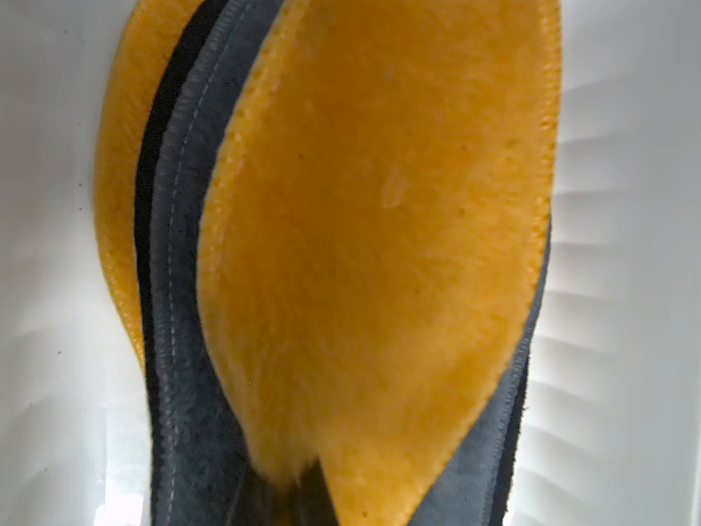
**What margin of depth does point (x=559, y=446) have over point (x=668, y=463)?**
3.2 cm behind.

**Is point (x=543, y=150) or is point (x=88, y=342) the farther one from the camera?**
Point (x=88, y=342).

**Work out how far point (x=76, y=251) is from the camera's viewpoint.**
About 12.3 cm.

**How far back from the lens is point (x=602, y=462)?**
About 21.0 cm.

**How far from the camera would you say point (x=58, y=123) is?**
About 11.8 cm.

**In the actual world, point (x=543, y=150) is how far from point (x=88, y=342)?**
Estimated: 14.3 cm.

